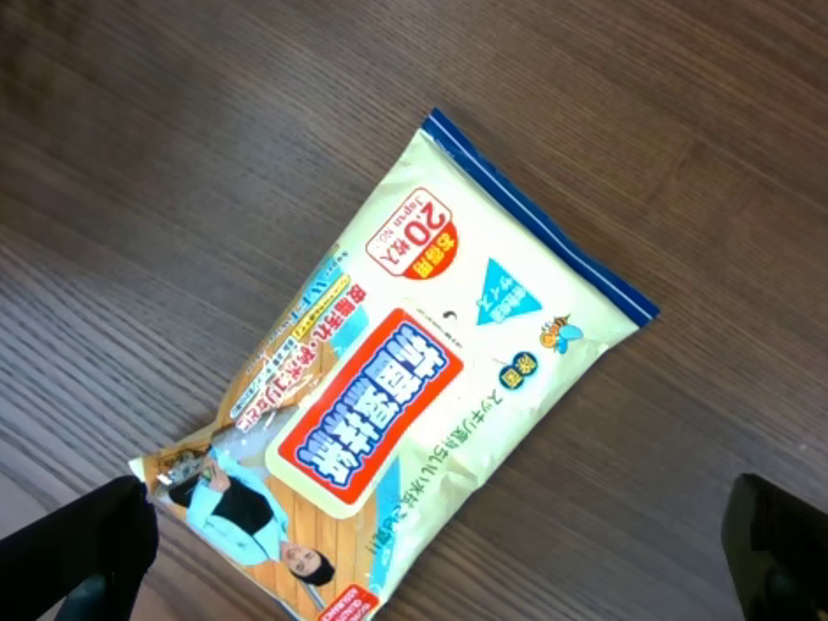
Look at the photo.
- the snack packet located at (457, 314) distance from fingertips: 6.4in
